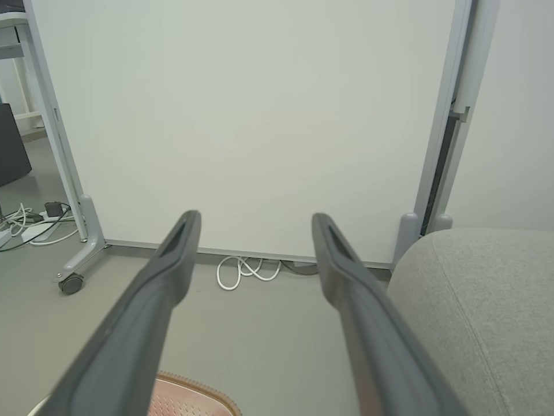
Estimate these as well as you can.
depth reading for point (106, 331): 6.1 cm
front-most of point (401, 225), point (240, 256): point (401, 225)
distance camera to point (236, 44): 61.7 cm
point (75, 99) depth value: 71.9 cm
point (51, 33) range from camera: 64.9 cm
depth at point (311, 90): 64.1 cm
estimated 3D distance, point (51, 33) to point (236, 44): 48.5 cm
